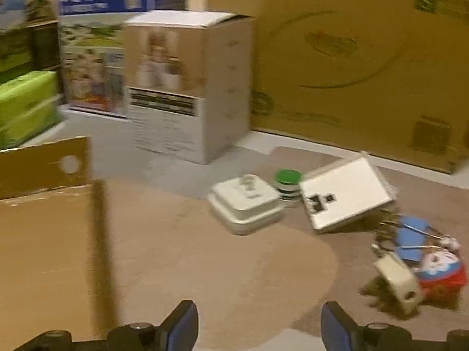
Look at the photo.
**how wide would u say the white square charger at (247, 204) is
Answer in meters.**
0.067 m

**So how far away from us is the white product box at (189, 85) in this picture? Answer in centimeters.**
43.6 cm

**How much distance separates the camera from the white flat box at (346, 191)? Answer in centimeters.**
41.2 cm

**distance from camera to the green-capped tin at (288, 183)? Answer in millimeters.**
412 mm

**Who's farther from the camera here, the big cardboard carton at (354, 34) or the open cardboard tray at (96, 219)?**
The big cardboard carton

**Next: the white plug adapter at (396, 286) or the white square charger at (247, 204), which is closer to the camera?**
The white plug adapter

